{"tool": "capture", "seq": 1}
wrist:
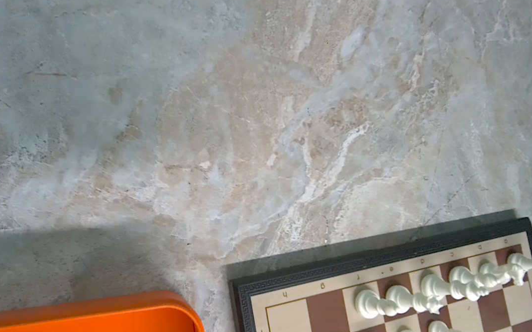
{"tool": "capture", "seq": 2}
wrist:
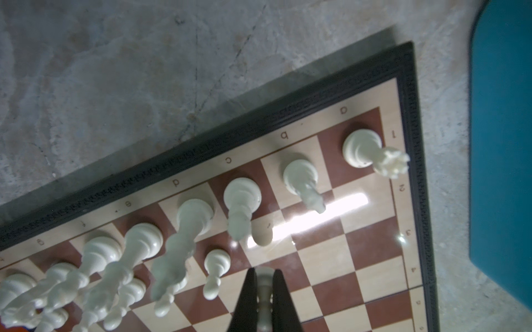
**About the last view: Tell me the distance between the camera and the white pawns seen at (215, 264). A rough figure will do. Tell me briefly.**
11 cm from the camera.

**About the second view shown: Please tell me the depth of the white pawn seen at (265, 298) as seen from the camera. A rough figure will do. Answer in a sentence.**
It's about 8 cm away.

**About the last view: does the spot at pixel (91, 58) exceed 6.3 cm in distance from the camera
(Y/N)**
Y.

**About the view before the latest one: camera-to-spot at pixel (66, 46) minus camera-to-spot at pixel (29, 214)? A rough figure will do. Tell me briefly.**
3 cm behind.

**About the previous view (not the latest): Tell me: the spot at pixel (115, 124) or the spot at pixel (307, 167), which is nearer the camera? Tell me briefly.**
The spot at pixel (115, 124), it seems.

